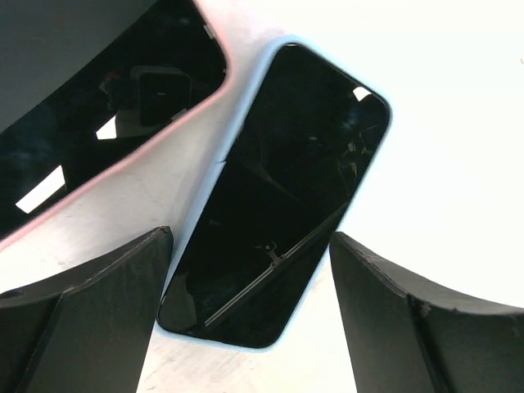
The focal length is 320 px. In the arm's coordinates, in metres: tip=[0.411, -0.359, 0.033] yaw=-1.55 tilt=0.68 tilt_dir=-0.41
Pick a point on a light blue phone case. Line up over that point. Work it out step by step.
Light blue phone case: pixel (233, 135)
Where the gripper would land: (245, 231)
Error right in the picture ≈ -0.005 m
Error up in the picture ≈ 0.046 m
Picture right, in the arm's axes = (cos(yaw), sin(yaw)) = (cos(-1.55), sin(-1.55)) = (0.021, -1.000)
Picture up, in the arm's axes = (-sin(yaw), cos(yaw)) = (1.000, 0.021)
Move = error right · picture right + error up · picture up = -0.005 · (0.021, -1.000) + 0.046 · (1.000, 0.021) = (0.046, 0.006) m
Target = tip + move = (0.411, -0.359) + (0.046, 0.006) = (0.457, -0.353) m
Distance to move = √(0.046² + 0.006²) = 0.046 m
Lined up before the move (within 0.02 m)? 0.046 ≥ 0.02, so no
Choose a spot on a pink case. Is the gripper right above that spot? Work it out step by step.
Pink case: pixel (98, 106)
Where the gripper would land: (245, 231)
Error right in the picture ≈ -0.057 m
Error up in the picture ≈ 0.058 m
Picture right, in the arm's axes = (cos(yaw), sin(yaw)) = (cos(-1.55), sin(-1.55)) = (0.021, -1.000)
Picture up, in the arm's axes = (-sin(yaw), cos(yaw)) = (1.000, 0.021)
Move = error right · picture right + error up · picture up = -0.057 · (0.021, -1.000) + 0.058 · (1.000, 0.021) = (0.057, 0.058) m
Target = tip + move = (0.411, -0.359) + (0.057, 0.058) = (0.468, -0.301) m
Distance to move = √(0.057² + 0.058²) = 0.081 m
Lined up (within 0.02 m)? 0.081 ≥ 0.02, so no
